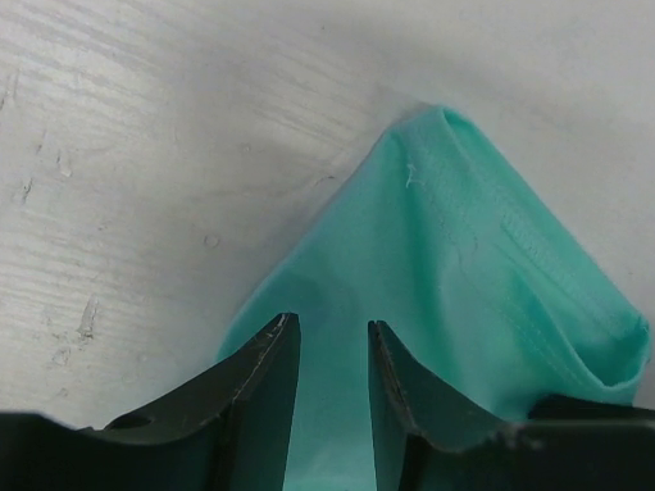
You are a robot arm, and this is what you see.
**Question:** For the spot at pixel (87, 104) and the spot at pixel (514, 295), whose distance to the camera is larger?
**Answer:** spot at pixel (514, 295)

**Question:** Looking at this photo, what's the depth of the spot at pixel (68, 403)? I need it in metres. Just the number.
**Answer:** 0.159

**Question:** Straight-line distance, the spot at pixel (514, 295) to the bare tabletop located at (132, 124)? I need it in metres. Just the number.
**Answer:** 0.136

